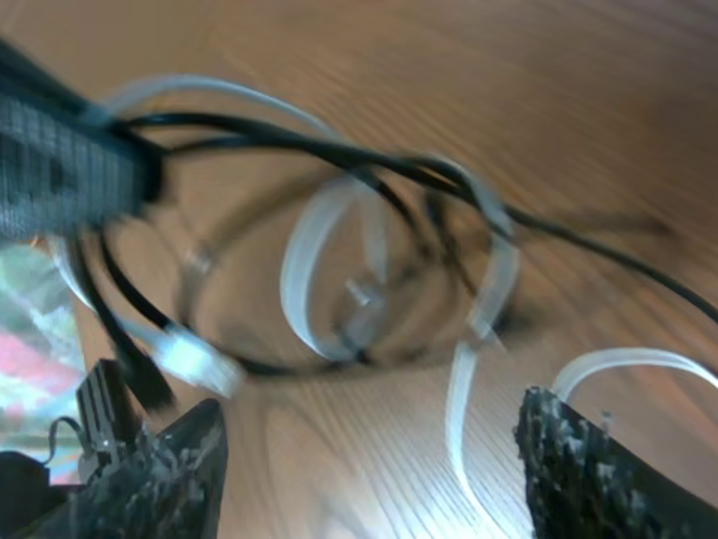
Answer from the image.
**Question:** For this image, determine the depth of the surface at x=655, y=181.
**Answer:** 29.7 cm

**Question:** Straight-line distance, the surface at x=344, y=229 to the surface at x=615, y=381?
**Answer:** 25.4 cm

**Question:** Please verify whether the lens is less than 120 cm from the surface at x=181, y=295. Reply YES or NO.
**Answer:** YES

